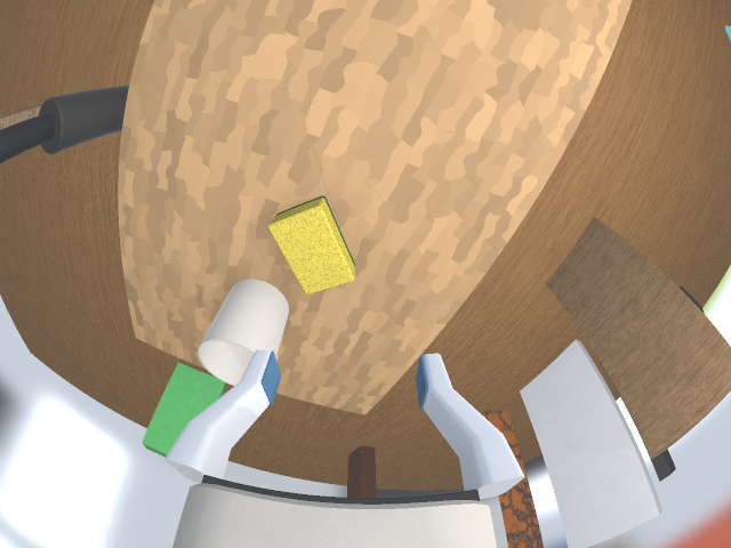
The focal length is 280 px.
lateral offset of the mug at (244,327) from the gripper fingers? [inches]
Approximately 4.9 inches to the left.
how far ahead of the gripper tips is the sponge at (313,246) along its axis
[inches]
7.0 inches.
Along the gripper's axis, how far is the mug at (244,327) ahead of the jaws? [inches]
5.1 inches in the pointing direction.
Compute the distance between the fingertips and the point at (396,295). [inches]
I estimate 9.9 inches.
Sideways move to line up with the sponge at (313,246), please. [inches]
Around 1.9 inches to the left.
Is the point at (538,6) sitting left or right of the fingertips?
Right, no doubt.
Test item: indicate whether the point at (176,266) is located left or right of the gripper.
Left, I think.
